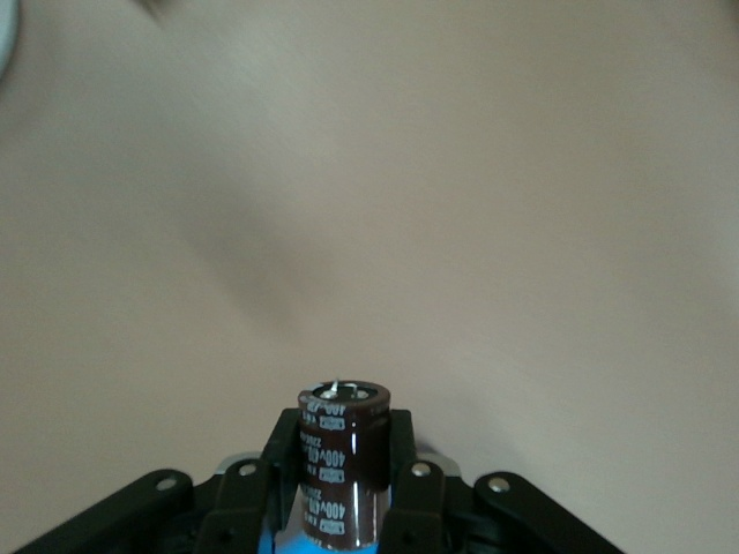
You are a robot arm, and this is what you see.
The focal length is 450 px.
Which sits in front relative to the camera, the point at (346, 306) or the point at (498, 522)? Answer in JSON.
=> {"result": "point at (498, 522)"}
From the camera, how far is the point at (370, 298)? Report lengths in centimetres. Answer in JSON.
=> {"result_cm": 29.5}
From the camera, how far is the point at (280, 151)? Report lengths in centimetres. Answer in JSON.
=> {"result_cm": 28.7}
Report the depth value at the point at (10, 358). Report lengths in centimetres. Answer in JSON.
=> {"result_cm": 28.6}
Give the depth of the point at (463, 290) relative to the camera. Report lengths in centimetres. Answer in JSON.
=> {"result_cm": 29.7}
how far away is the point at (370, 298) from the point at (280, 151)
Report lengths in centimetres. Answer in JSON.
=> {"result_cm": 11.1}
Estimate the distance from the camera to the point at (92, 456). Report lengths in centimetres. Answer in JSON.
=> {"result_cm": 29.2}
